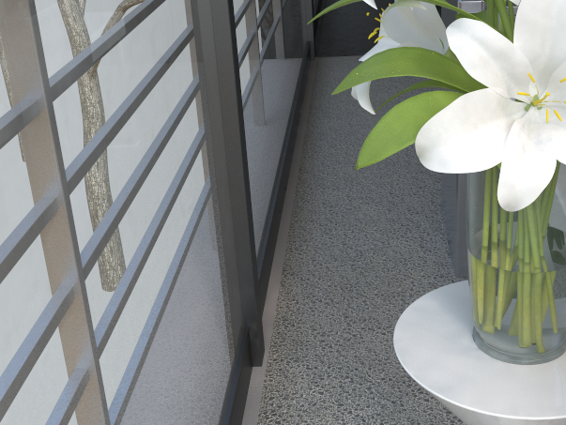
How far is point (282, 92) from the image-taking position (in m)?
3.70

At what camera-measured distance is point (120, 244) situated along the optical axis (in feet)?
28.2

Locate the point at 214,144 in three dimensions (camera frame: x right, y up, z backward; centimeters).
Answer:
(-19, 19, -228)

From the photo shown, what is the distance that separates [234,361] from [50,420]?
49.7 inches

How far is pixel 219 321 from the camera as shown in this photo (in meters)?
2.42

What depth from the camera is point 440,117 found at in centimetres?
73

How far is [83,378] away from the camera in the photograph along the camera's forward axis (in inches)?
122

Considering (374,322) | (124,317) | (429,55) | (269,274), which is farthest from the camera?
(269,274)

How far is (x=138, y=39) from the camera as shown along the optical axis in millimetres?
1477

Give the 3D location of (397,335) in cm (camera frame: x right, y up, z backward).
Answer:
(15, -16, -106)

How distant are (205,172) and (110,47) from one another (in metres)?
0.61

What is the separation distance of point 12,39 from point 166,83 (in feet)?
6.91

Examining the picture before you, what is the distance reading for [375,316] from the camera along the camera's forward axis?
199 cm

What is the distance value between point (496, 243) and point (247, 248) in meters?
0.86

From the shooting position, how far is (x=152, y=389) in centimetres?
264

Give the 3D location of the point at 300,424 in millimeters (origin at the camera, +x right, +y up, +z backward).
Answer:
(36, -416, -1663)

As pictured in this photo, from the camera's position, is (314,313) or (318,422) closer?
(318,422)

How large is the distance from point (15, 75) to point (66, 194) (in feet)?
1.71

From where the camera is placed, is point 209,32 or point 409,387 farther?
point 209,32

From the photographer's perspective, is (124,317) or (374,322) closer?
(124,317)

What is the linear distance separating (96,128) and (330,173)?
18.9 feet

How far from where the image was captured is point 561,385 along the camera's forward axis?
95 centimetres

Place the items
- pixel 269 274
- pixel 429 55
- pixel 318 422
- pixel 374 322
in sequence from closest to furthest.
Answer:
pixel 429 55
pixel 318 422
pixel 374 322
pixel 269 274
